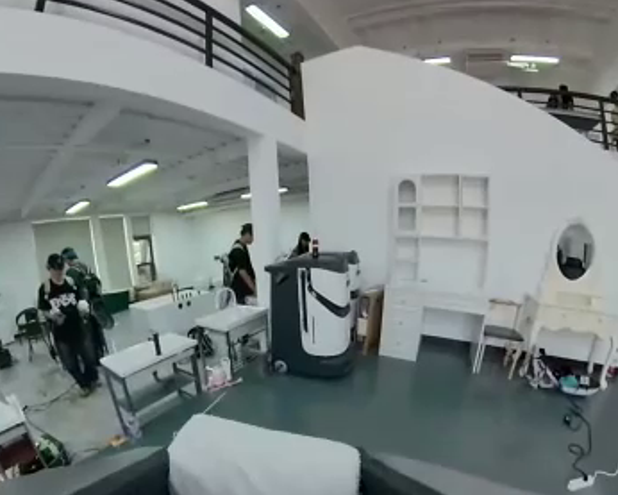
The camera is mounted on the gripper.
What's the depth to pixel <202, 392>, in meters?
About 1.955m
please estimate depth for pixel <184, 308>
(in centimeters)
About 445.7cm
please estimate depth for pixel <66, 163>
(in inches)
About 100.7in
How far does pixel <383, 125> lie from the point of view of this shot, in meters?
About 3.104m
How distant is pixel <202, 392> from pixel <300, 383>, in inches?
About 34.4in
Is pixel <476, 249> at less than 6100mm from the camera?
Yes
